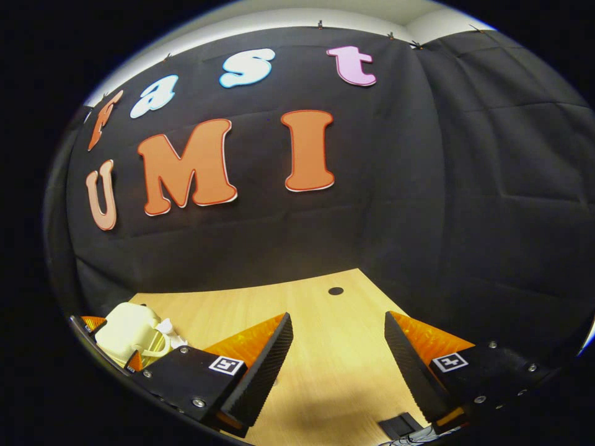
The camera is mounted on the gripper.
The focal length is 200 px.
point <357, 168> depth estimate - 0.664 meters
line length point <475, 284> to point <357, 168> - 0.655 meters
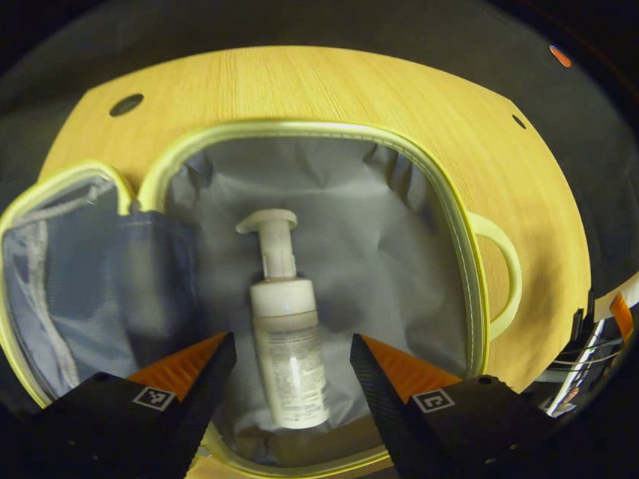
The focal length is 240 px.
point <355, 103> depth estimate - 0.282 meters
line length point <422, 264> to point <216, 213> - 0.188 meters
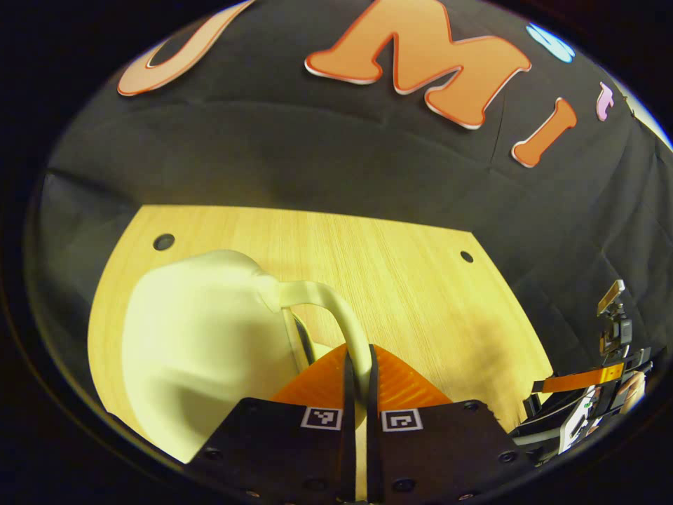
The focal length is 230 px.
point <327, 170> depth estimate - 0.383 meters
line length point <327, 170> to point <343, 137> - 0.078 meters
